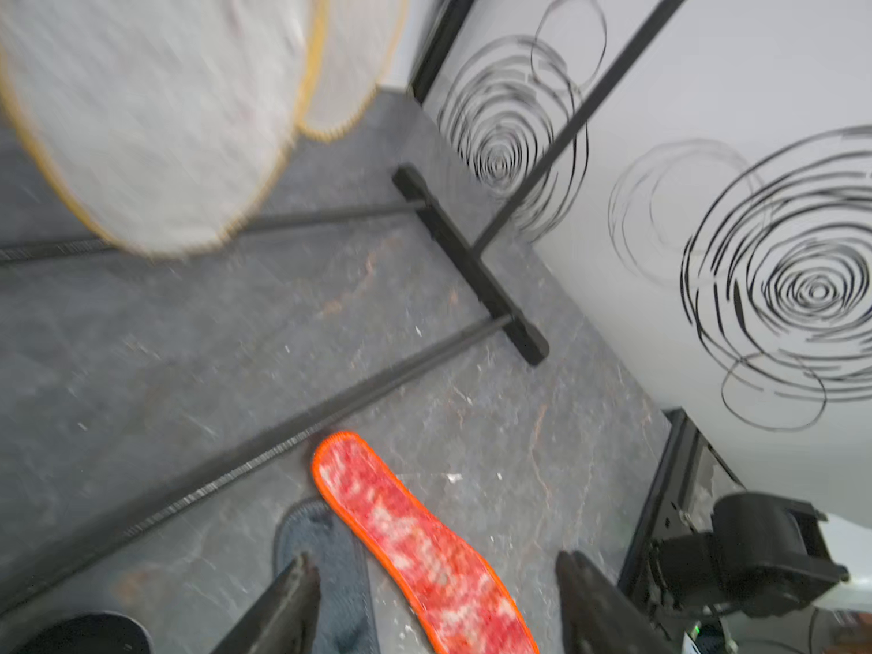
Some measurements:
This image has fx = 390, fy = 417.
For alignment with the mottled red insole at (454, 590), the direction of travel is right.
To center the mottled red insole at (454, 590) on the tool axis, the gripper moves 1 centimetre to the right and 20 centimetres down.
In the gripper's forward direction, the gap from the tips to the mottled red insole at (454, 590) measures 13 centimetres.
